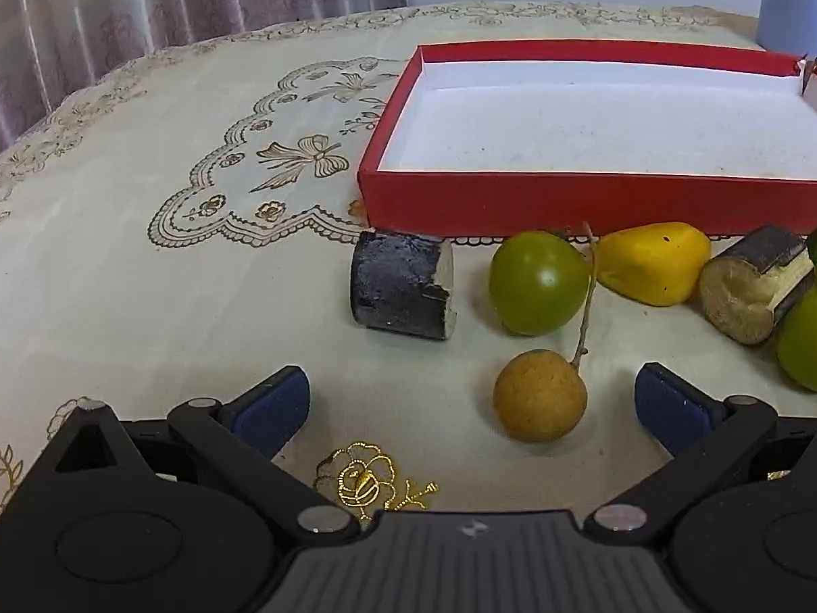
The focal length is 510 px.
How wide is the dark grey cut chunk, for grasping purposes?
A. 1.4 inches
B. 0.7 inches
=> A
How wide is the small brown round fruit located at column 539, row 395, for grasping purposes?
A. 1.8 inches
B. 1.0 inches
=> B
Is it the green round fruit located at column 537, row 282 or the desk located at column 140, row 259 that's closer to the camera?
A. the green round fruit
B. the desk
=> A
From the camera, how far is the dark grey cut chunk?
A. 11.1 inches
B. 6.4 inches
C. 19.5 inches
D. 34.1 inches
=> B
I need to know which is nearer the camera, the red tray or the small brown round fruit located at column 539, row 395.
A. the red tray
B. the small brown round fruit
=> B
